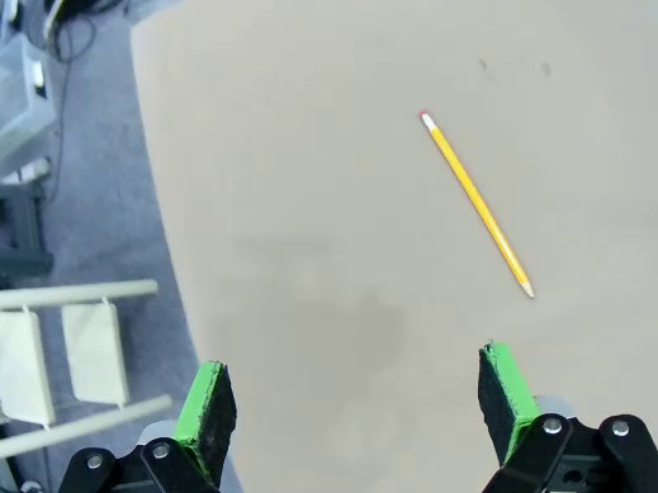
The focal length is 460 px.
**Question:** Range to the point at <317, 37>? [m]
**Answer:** 0.390

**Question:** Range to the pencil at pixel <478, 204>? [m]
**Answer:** 0.363

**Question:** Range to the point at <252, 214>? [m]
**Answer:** 0.398

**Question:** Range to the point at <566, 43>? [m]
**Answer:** 0.350

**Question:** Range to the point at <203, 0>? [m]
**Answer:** 0.410

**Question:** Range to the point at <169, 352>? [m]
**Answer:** 1.379

